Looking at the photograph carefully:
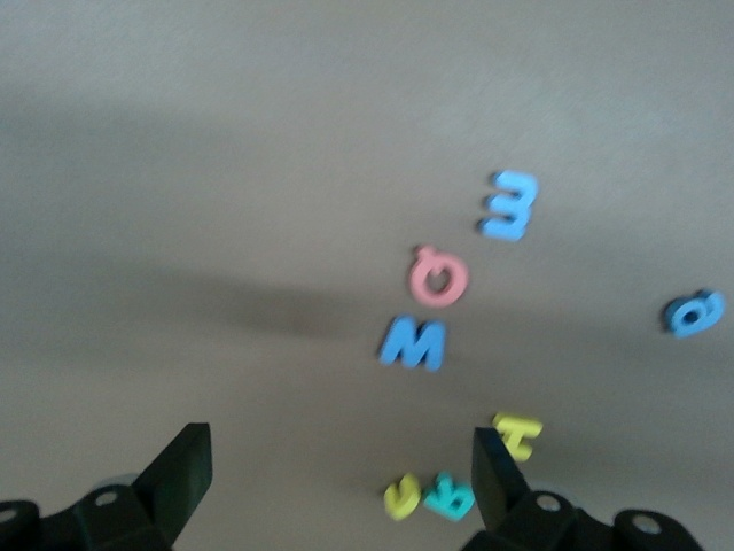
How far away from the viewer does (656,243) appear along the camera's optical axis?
0.274 meters

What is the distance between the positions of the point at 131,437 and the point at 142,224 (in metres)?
0.144

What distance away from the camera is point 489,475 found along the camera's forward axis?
0.128 m

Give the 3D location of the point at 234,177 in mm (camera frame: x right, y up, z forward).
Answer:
(-74, 56, 243)

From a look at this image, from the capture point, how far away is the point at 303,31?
223 mm

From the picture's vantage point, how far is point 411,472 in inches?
12.36

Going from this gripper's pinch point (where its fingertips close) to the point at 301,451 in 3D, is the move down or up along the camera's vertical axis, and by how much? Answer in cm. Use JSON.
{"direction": "down", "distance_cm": 5.4}

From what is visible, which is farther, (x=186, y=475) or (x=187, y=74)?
(x=187, y=74)

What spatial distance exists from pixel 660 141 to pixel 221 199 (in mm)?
252

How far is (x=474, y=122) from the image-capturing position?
0.800 feet

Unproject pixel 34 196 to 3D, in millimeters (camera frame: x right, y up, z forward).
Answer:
(-182, 45, 238)

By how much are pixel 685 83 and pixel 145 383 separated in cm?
36.4

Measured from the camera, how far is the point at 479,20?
22.8cm

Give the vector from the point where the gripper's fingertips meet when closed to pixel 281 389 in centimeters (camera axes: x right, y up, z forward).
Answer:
(-4.7, -0.8, 12.1)

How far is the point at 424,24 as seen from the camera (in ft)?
0.743

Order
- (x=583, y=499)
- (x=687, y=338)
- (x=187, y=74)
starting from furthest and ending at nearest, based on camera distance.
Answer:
(x=583, y=499) > (x=687, y=338) > (x=187, y=74)

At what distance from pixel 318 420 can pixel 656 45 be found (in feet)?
0.971

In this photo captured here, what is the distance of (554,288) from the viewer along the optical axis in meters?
0.278

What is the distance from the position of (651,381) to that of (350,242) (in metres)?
0.230

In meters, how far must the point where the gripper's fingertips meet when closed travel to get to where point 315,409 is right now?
0.132

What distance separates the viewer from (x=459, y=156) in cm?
24.9

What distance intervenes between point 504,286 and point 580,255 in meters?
0.051

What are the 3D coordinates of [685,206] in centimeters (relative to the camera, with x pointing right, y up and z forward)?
(19.1, 4.5, 26.8)

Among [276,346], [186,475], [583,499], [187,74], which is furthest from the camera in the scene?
[583,499]

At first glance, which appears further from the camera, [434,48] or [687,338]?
[687,338]

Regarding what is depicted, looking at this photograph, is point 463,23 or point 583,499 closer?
point 463,23

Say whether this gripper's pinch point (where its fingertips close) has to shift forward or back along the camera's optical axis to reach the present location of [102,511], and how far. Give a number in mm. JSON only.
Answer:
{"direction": "back", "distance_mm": 65}
